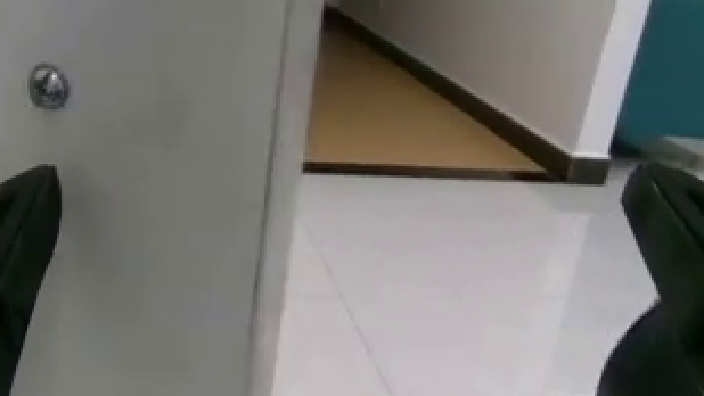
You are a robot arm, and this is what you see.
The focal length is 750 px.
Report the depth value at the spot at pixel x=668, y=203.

12.1 cm

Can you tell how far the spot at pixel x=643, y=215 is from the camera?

12.9 cm

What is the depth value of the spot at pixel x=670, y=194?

12.2 cm

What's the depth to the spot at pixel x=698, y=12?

219.8 cm

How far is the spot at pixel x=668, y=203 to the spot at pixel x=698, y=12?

232.9 cm

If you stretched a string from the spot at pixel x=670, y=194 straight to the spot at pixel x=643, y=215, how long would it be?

0.8 cm

